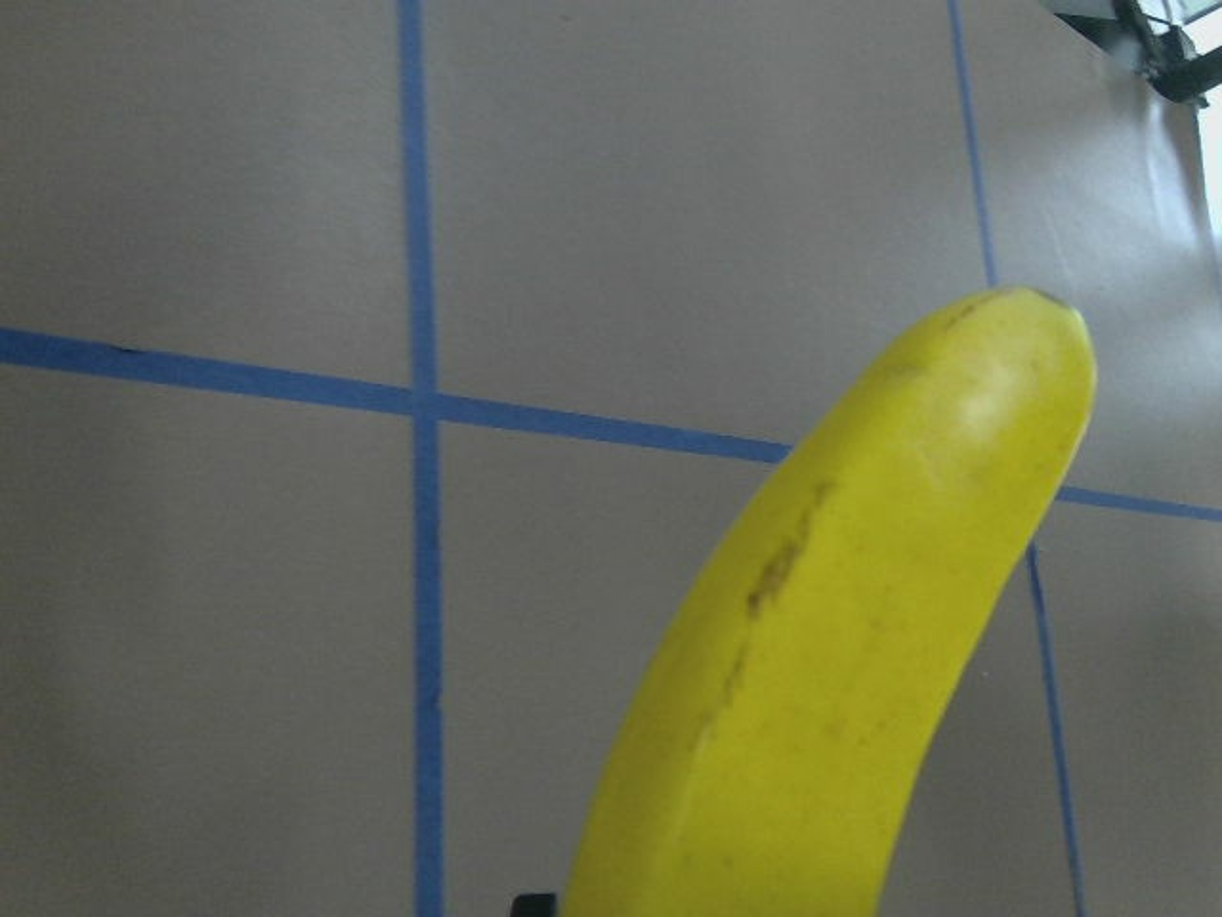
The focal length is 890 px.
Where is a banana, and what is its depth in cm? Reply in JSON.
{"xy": [808, 663], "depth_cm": 11.8}
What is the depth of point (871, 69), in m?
0.539
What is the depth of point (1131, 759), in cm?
56.8
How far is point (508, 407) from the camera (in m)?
0.340
